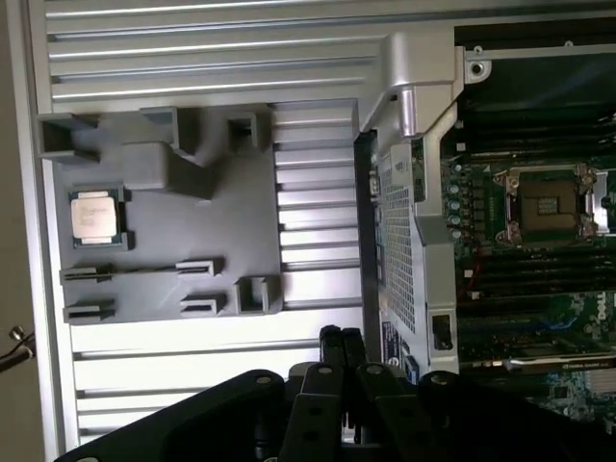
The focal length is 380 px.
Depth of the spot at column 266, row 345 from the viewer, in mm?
Approximately 372 millimeters.
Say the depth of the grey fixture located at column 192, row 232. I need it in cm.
Approximately 36.2 centimeters.
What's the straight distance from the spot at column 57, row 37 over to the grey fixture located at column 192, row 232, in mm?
Approximately 232 millimeters.
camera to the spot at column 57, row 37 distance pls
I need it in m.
Approximately 0.363 meters.
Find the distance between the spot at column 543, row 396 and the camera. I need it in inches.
Approximately 14.2 inches.
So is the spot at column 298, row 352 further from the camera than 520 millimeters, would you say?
No.
